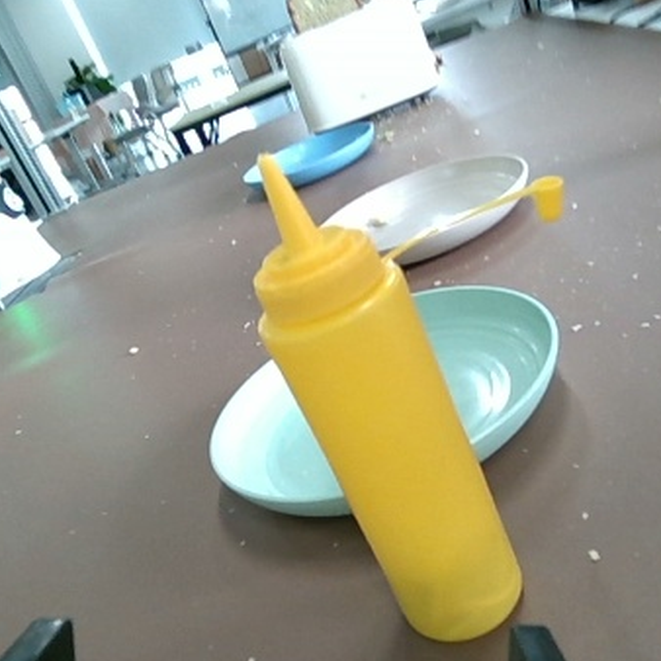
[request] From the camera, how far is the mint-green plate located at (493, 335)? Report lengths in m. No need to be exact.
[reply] 0.44 m, roughly.
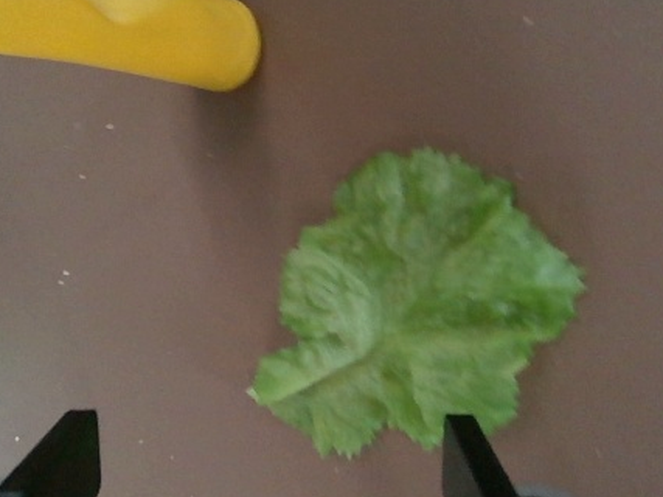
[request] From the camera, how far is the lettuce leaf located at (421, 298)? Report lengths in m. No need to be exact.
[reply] 0.25 m, roughly.
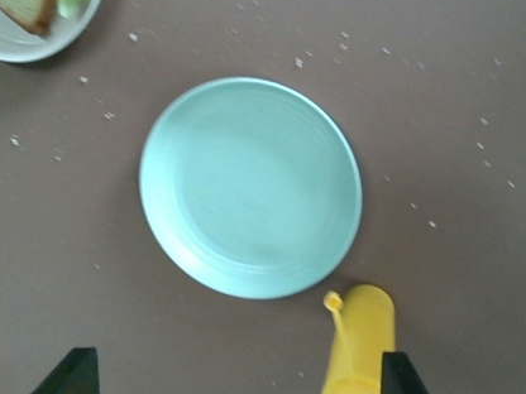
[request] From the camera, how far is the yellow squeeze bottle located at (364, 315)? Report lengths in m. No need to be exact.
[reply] 0.40 m, roughly.
